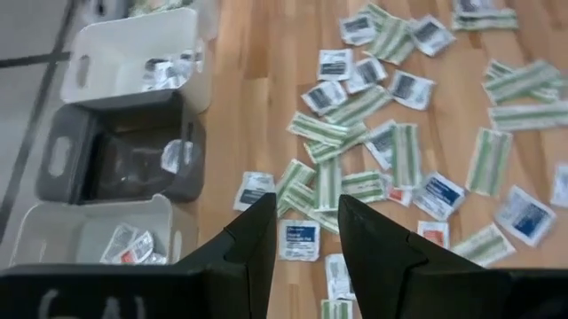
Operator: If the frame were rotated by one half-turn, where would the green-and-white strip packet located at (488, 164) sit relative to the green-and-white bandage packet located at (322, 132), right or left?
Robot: Left
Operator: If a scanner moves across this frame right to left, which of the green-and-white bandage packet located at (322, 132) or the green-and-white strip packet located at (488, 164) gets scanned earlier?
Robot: The green-and-white strip packet
